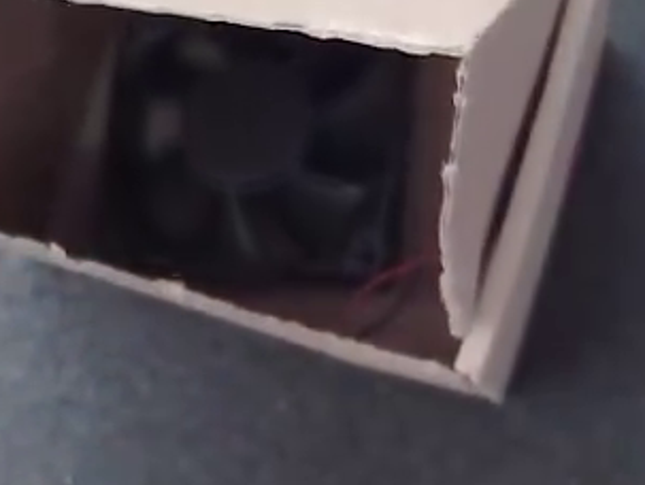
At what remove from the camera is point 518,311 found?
0.320m

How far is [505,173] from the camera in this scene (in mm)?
275

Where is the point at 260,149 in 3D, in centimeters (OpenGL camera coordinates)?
(-1.9, 2.9, -36.5)

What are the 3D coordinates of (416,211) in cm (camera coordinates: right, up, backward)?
(2.9, 1.0, -36.6)

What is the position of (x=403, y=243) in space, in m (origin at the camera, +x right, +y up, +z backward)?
(0.025, 0.000, -0.365)

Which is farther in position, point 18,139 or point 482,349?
point 18,139

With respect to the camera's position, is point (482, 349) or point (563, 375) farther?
point (563, 375)

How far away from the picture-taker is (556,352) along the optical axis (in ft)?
1.161

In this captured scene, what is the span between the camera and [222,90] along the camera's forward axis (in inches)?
14.59

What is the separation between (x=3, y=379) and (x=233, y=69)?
133mm

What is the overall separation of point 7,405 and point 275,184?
0.122 metres

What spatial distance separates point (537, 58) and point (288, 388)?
145 millimetres

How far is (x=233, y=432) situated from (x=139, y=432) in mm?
32

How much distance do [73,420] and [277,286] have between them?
0.276 ft

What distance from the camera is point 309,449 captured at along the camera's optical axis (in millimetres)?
365

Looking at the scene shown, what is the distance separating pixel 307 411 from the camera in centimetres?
36.7

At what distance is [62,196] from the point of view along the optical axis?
38.9 cm

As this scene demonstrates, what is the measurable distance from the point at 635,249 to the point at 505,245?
8.8 cm

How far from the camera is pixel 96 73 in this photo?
0.390 meters

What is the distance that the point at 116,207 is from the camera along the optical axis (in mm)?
381

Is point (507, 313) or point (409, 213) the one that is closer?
point (507, 313)
